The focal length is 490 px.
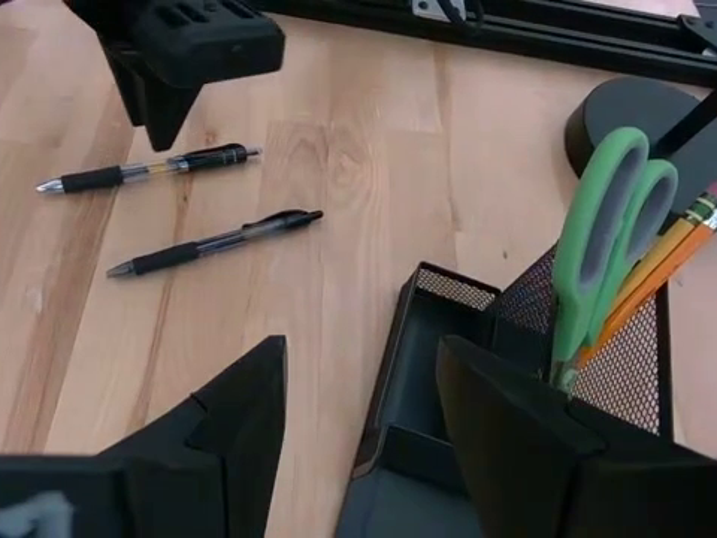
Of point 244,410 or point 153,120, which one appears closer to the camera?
point 244,410

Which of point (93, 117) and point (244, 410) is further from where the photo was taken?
point (93, 117)

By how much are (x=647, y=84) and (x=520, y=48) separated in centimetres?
11.2

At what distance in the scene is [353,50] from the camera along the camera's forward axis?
42.3 cm

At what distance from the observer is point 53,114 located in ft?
1.055

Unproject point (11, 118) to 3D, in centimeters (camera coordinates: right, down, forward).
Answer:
(-24.1, -10.4, 31.2)

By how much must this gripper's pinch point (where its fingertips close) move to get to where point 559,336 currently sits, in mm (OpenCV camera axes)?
(90, 12, 119)

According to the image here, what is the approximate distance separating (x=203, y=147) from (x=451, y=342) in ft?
0.947

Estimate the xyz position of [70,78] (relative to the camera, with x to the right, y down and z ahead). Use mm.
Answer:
(-215, -142, 340)

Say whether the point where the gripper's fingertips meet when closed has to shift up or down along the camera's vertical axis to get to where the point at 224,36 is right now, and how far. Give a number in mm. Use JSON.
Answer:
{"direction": "up", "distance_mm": 109}

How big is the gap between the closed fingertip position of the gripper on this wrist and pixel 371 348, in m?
0.191

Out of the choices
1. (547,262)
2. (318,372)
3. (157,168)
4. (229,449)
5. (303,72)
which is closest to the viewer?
(229,449)

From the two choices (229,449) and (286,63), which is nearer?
(229,449)

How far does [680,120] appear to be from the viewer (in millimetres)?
428

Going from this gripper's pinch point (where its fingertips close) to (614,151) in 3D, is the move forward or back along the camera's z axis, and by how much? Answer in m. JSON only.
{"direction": "forward", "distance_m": 0.081}

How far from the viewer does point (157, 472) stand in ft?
0.127

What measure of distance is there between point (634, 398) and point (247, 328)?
0.654ft

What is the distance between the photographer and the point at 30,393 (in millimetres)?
239

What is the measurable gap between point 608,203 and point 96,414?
0.262m

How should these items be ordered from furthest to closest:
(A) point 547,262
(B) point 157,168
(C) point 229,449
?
(B) point 157,168 > (A) point 547,262 > (C) point 229,449

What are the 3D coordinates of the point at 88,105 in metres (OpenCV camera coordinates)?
(-0.196, -0.119, 0.332)

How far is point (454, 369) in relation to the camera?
9.6 centimetres

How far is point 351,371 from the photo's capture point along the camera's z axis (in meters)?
0.289

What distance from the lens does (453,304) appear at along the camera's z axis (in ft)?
1.032

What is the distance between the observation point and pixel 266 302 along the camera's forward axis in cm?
29.6

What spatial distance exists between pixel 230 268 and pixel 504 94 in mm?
293

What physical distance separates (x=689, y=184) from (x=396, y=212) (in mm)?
232
